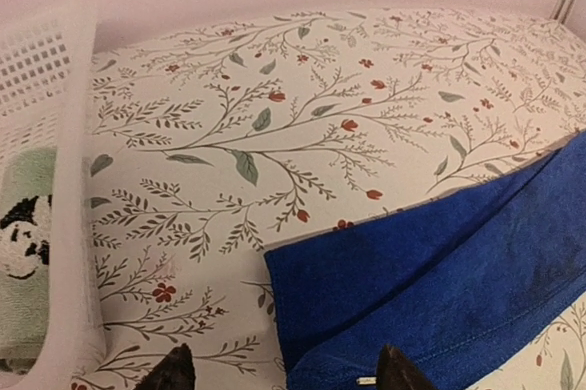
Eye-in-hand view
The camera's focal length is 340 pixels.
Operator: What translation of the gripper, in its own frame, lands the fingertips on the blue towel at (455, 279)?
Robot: Right by 11.4 centimeters, down by 5.4 centimeters and forward by 9.8 centimeters
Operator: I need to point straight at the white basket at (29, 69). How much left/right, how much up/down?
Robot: Left by 26.5 centimeters and up by 8.6 centimeters
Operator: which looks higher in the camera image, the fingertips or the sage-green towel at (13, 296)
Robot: The sage-green towel at (13, 296)
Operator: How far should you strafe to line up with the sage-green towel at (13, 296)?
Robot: Left by 13.9 centimeters
